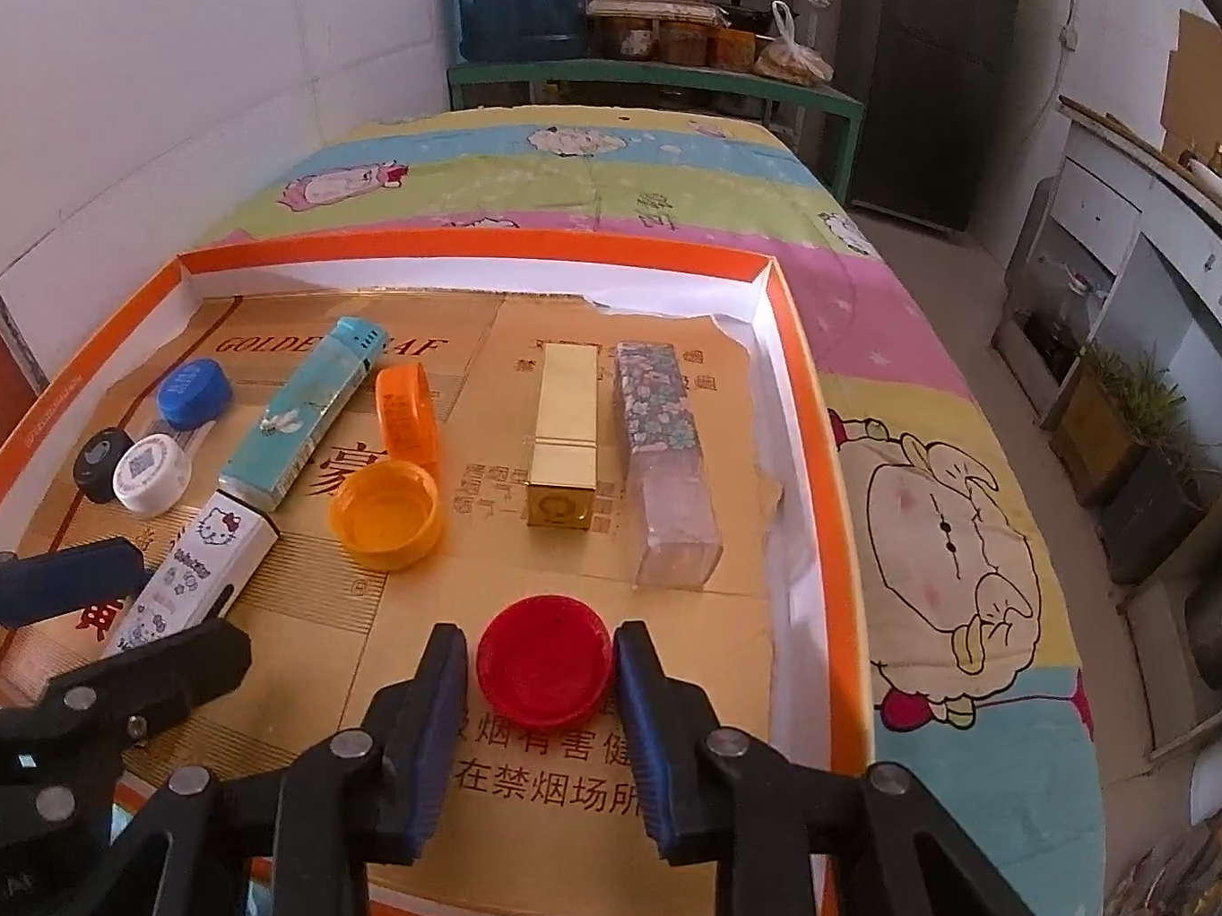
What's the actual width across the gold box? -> It measures about 1.7 cm.
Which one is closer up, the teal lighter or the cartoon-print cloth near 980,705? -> The cartoon-print cloth is closer to the camera.
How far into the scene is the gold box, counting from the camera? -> 15.2 cm, roughly.
